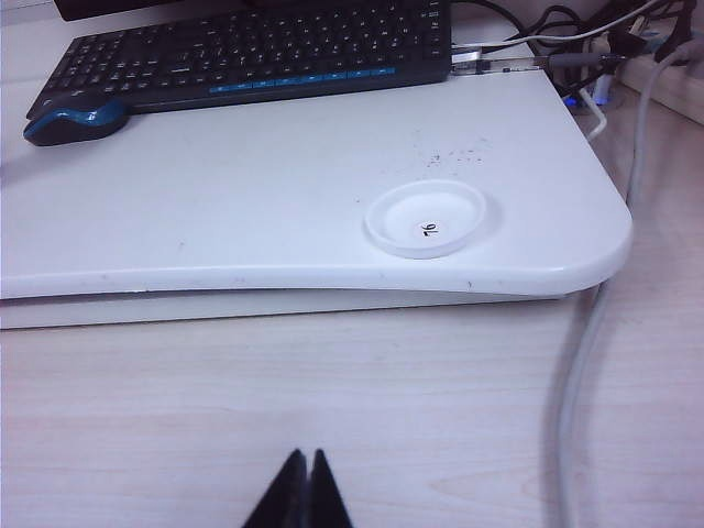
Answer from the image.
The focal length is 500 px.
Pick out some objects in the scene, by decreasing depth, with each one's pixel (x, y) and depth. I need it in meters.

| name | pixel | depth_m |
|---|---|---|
| black keyboard | [342, 46] | 0.479 |
| black cable | [573, 89] | 0.465 |
| black computer mouse | [84, 116] | 0.454 |
| black cable | [682, 32] | 0.437 |
| gray cable | [679, 53] | 0.432 |
| white plastic lid | [424, 219] | 0.285 |

